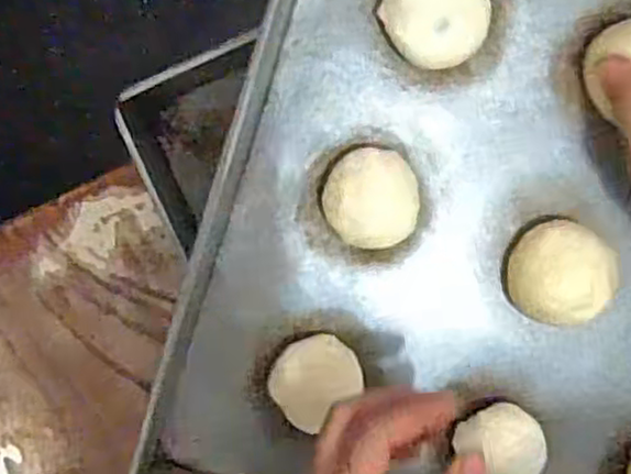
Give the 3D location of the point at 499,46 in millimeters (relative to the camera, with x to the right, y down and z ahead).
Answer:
(109, -112, 451)

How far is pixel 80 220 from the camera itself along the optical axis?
1.680 ft

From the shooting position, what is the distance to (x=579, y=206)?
1.539 ft

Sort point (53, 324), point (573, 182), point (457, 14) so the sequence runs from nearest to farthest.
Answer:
point (457, 14) → point (573, 182) → point (53, 324)

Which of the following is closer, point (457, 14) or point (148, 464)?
point (457, 14)

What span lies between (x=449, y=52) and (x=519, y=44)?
5.1 centimetres

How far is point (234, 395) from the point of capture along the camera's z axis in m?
0.470

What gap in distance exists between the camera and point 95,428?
52.8 centimetres

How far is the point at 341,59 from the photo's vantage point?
44.7cm

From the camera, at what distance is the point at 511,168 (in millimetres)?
464

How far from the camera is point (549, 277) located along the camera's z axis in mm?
447

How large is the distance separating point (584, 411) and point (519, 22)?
0.827 ft

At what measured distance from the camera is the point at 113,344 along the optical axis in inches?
20.56

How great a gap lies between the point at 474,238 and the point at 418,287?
0.046 metres

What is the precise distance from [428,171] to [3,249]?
289 mm

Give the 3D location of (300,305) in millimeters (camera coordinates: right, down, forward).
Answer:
(-9, 42, 465)

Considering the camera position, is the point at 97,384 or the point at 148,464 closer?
the point at 148,464

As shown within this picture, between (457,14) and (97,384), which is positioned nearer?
(457,14)

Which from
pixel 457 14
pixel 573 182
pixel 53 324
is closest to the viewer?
pixel 457 14

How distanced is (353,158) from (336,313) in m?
0.099

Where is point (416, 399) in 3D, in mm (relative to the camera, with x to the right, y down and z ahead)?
(49, 79, 370)

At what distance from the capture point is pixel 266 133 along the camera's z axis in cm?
44.8

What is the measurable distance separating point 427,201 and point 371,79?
0.081 metres
